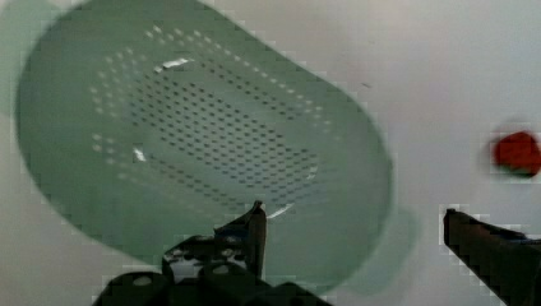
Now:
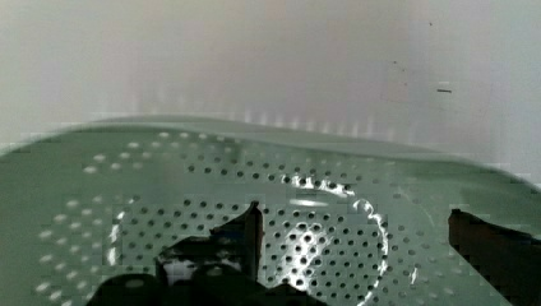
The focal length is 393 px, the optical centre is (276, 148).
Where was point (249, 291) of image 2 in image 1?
on the gripper
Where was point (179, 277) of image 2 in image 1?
on the gripper
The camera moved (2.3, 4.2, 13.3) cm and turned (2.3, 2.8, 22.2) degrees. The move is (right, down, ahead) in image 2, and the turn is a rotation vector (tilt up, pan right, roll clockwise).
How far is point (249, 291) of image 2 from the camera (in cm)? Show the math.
Same point in image 1: it moves with the camera, so can't triangulate
Depth: about 9.2 cm
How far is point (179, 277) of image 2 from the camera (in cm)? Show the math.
Same point in image 1: it moves with the camera, so can't triangulate
Depth: about 10.6 cm
